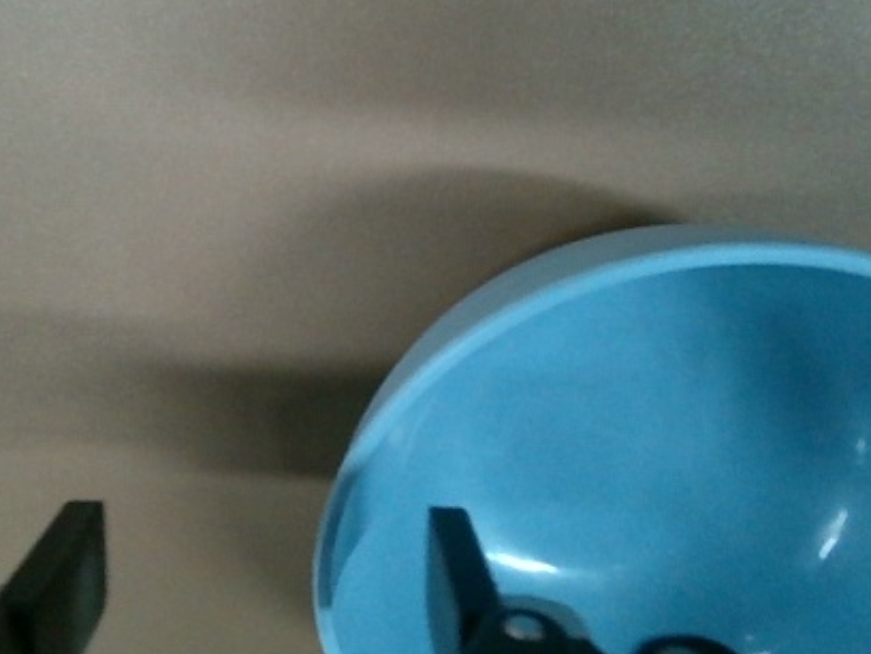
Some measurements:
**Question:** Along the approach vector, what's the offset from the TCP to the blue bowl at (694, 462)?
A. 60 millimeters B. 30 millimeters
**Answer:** B

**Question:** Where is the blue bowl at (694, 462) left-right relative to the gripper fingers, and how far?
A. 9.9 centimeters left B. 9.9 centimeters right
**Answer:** B

